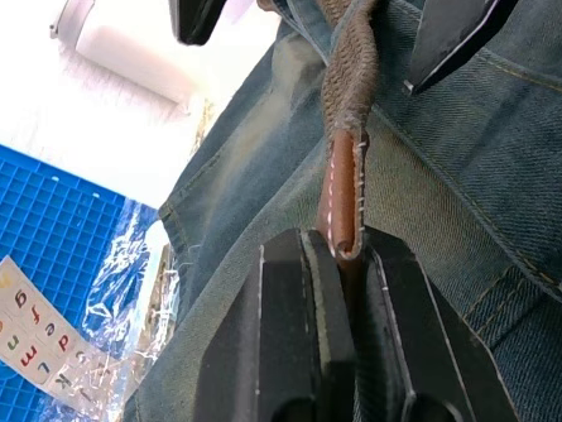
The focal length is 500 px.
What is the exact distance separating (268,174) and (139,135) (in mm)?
397

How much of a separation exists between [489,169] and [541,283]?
3.1 centimetres

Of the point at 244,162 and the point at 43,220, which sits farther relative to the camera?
the point at 43,220

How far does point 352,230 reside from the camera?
8.1 cm

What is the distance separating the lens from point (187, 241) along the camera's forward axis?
33.8 centimetres

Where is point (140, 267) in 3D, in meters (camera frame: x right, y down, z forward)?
(-0.119, 0.048, 0.428)

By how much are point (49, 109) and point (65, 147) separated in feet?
0.155

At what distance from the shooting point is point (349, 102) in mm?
102

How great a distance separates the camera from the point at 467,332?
0.215 feet

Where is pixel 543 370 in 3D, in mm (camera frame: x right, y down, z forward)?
(58, 35, 106)

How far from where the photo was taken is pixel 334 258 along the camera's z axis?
0.253 ft

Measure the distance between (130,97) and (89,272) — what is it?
0.768ft

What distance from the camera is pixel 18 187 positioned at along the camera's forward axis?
0.482 metres

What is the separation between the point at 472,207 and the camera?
122 millimetres

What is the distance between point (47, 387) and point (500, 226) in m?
0.413

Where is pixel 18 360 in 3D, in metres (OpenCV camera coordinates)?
(-0.216, 0.123, 0.411)

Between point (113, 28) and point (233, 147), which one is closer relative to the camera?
point (233, 147)

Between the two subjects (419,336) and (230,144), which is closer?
(419,336)

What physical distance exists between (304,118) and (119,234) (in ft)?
1.059

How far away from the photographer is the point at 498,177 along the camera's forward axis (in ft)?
0.391

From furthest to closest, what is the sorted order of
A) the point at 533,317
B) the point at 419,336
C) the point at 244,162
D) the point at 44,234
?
the point at 44,234 > the point at 244,162 > the point at 533,317 > the point at 419,336

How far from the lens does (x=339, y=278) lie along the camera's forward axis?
0.240ft

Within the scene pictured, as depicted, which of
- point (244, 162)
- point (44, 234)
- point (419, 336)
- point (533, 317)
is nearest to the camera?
point (419, 336)
